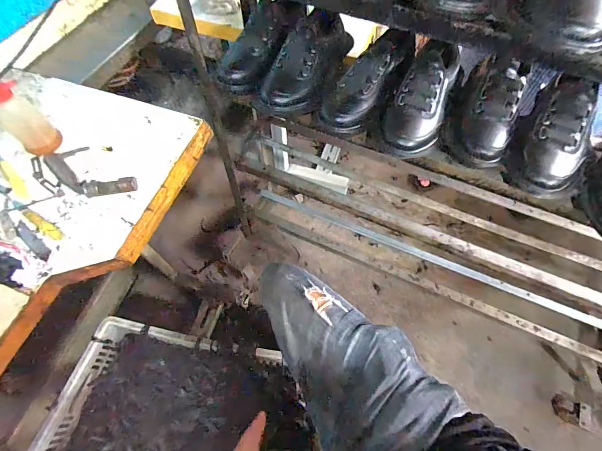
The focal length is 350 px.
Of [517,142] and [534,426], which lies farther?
[534,426]

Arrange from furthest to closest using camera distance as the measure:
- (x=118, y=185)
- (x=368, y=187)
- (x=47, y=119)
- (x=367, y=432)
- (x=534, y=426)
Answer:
(x=368, y=187) > (x=534, y=426) > (x=47, y=119) > (x=118, y=185) > (x=367, y=432)

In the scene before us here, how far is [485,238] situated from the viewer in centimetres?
136.3

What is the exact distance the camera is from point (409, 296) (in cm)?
122.2

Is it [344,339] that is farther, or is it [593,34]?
[344,339]

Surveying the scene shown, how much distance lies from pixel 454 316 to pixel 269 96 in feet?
3.194

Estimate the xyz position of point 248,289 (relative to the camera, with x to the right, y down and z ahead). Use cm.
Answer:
(-18.4, 22.6, 123.4)

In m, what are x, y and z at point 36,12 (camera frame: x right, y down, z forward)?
(-0.680, -0.549, 0.917)

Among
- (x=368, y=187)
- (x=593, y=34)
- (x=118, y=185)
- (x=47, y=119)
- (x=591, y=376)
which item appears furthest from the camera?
(x=368, y=187)

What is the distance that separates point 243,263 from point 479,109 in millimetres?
886

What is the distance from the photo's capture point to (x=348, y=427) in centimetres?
51.2

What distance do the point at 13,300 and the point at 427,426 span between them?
58.4 cm

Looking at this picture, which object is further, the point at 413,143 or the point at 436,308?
the point at 436,308

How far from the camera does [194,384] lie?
2.638 ft

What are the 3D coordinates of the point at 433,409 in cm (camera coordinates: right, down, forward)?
(18.7, 26.0, 49.1)

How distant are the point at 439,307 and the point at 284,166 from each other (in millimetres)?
802

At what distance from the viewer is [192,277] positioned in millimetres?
1265

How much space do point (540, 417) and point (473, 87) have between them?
1.004 metres

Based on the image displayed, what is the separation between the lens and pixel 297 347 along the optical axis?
61.5 cm

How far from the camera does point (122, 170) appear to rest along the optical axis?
1.919 ft

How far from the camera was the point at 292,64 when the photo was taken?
65.7cm

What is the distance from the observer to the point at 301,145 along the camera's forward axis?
5.038ft

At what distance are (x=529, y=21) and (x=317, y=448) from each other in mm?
639
